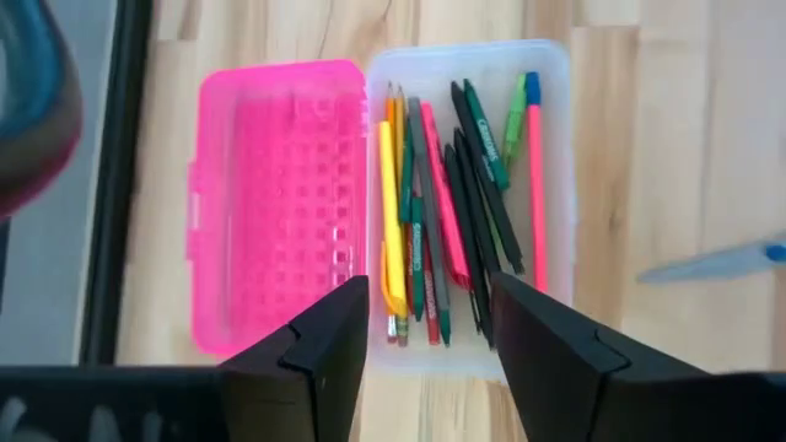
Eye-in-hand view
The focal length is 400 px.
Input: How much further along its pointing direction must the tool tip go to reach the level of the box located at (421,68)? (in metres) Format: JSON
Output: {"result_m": 0.209}
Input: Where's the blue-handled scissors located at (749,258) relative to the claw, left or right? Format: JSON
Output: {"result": "right"}
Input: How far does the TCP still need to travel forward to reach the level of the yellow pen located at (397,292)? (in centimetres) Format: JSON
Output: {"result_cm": 14.7}
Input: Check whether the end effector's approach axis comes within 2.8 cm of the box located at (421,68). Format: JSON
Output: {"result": false}
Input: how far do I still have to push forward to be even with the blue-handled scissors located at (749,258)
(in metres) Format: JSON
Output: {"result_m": 0.134}
